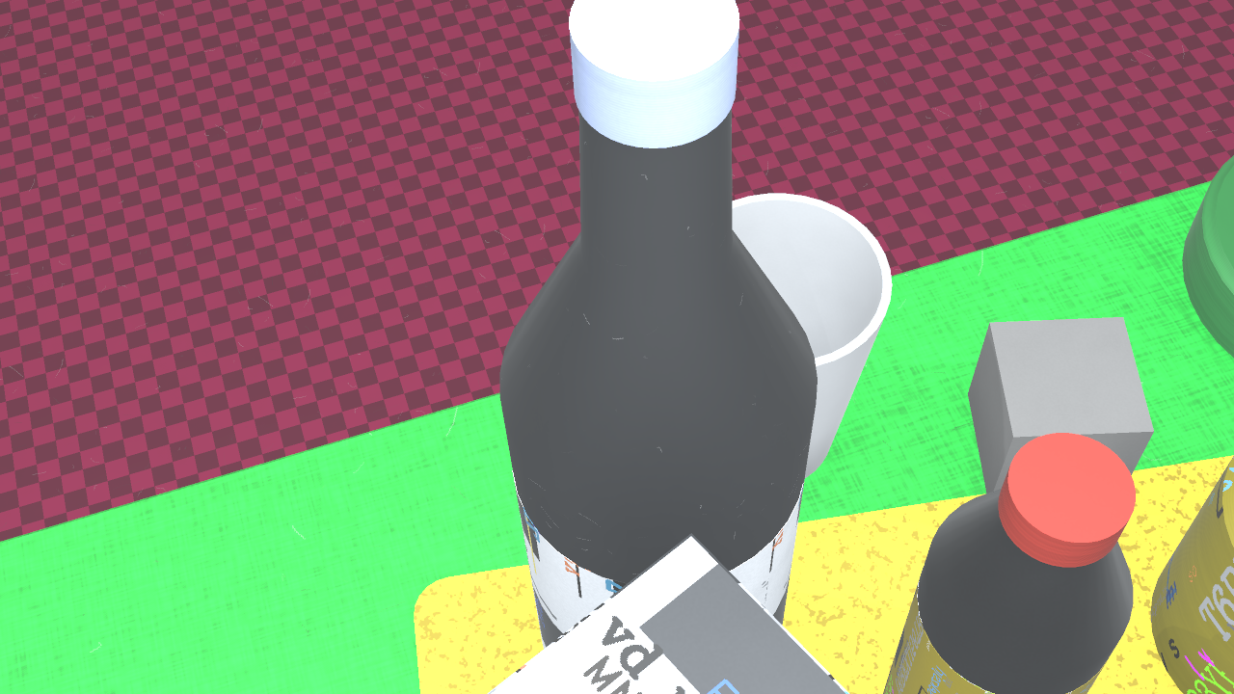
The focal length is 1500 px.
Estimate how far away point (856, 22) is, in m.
1.895
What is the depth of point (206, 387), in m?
1.612
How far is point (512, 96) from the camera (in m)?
1.840
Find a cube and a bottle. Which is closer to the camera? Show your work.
Cube: pixel (1057, 389), depth: about 51.6 cm
Bottle: pixel (1025, 579), depth: about 37.1 cm
Depths: 37.1 < 51.6
Closer to the camera: bottle
